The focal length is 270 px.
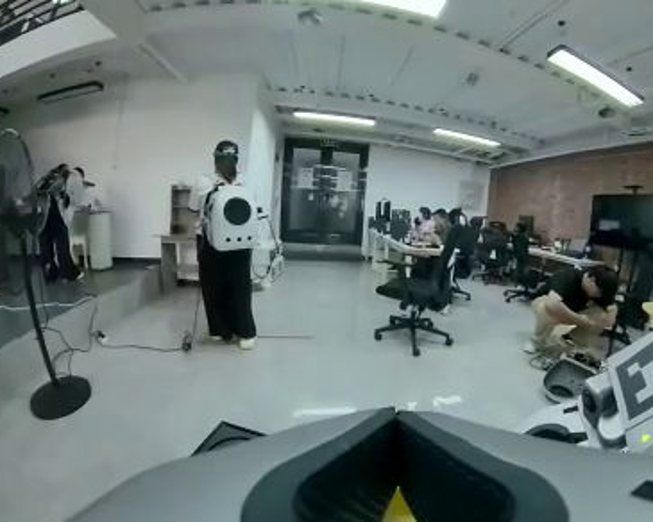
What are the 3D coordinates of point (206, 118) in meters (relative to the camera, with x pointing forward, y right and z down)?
(3.426, -1.664, -1.858)

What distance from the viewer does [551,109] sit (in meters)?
2.706

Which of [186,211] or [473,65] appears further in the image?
[186,211]

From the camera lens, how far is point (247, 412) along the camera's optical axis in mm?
1480

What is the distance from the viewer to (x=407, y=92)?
3.464 metres

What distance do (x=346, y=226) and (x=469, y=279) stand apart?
2.601m

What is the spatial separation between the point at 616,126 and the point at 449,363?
410.7cm

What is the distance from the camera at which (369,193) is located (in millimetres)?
4966

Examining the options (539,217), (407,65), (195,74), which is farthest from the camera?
(539,217)

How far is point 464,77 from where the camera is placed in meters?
2.704

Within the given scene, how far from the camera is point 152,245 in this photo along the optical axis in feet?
12.032

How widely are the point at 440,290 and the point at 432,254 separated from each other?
1.938ft

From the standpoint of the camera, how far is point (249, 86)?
11.096 feet

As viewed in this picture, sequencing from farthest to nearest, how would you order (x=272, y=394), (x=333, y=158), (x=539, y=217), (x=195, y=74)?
1. (x=333, y=158)
2. (x=539, y=217)
3. (x=195, y=74)
4. (x=272, y=394)

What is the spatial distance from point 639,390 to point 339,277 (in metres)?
4.374

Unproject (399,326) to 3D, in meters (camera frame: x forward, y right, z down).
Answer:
(2.326, 0.644, 0.596)

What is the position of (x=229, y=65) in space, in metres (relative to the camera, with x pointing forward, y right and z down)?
(3.214, -1.400, -2.543)

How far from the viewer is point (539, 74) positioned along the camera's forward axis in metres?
2.086

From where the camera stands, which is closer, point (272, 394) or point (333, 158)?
point (272, 394)

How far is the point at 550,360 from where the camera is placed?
5.481 feet

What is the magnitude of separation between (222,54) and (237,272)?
9.133 ft

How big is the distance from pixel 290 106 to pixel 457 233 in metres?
3.634

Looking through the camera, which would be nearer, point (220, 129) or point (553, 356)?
point (553, 356)
